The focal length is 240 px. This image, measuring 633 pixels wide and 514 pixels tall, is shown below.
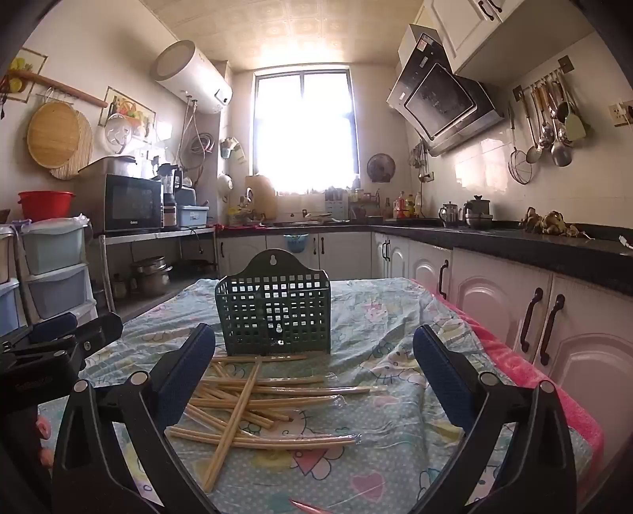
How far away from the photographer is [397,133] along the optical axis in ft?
7.275

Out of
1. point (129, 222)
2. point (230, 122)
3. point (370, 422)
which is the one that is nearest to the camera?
point (370, 422)

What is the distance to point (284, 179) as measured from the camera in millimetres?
2415

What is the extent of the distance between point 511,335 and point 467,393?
0.478m

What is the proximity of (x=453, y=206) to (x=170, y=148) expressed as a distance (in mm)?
2163

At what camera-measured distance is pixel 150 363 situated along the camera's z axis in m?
0.304

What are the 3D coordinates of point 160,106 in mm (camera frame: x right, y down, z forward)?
(-1263, -1257, 1387)

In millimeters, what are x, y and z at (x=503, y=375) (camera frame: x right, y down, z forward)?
(261, 159, 230)

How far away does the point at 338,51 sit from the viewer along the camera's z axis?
1.926 metres

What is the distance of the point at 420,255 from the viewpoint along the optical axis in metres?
0.906

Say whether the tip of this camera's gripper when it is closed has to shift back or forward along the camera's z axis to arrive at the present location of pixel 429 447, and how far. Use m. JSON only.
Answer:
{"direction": "forward", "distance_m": 0.030}

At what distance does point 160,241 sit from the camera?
5.369ft

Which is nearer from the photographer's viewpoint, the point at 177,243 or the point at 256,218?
the point at 177,243

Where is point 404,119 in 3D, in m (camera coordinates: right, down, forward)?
(0.971, -1.517, 2.187)

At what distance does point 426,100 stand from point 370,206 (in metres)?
1.197

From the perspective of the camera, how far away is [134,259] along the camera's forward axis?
1.309 metres

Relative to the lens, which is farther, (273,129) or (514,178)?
(273,129)

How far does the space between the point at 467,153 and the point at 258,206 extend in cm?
190.7

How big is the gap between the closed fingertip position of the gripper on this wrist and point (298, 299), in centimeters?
23.2

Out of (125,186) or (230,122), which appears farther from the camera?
(230,122)

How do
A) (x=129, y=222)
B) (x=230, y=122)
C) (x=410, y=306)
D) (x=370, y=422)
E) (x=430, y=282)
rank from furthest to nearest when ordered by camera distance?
(x=230, y=122), (x=129, y=222), (x=430, y=282), (x=410, y=306), (x=370, y=422)

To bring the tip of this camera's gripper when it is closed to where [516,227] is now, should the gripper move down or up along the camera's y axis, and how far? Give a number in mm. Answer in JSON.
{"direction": "up", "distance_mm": 191}

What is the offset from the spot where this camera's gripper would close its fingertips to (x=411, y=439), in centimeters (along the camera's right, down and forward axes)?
(9.0, 13.2, 4.0)

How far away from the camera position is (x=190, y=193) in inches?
69.25

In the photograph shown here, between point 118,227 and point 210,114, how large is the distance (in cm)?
171.9

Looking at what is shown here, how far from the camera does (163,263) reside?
119.5cm

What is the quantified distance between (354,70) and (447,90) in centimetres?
174.9
